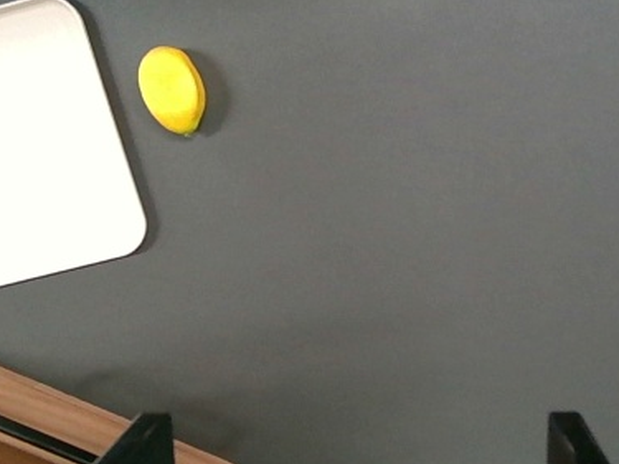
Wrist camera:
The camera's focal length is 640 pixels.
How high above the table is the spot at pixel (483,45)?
0 mm
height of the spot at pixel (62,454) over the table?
114 mm
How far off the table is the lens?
647 mm
